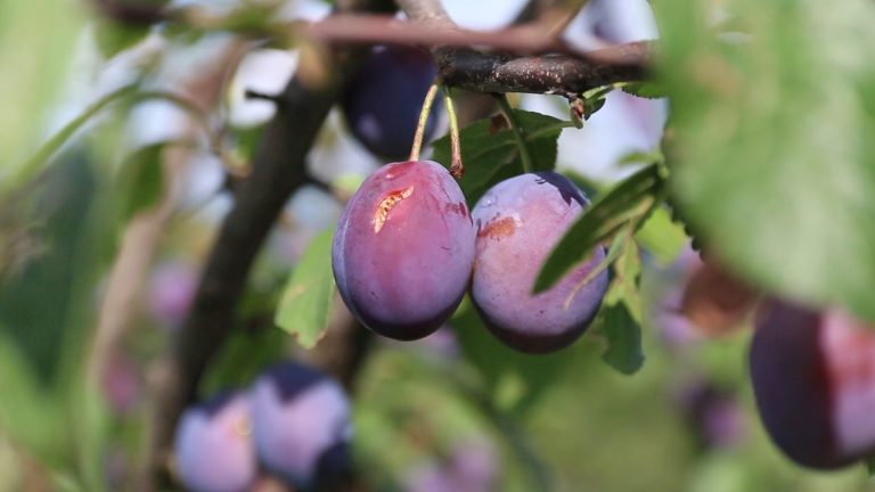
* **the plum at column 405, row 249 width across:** 3.3 centimetres
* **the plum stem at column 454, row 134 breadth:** 0.2 centimetres
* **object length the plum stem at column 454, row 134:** 2.3 centimetres
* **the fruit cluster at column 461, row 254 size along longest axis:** 6.5 centimetres
